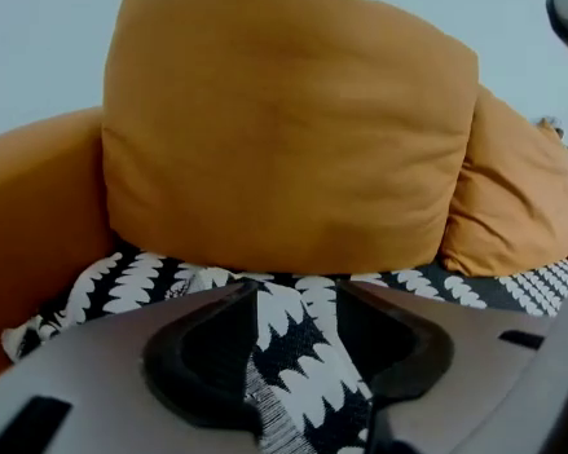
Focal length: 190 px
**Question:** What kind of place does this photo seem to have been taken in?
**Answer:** It looks like an indoor seating area with a sofa against a pale wall.

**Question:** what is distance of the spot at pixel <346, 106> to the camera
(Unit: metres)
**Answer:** 0.141m.

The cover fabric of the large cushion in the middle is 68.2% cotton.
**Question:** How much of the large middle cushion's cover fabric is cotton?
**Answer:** 68.2%

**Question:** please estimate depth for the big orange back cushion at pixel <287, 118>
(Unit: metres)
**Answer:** 0.146m.

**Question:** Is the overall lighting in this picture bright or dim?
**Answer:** Dim

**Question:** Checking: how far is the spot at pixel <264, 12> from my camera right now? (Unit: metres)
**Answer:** 0.100m.

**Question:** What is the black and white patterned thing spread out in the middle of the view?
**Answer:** A patterned cloth or blanket

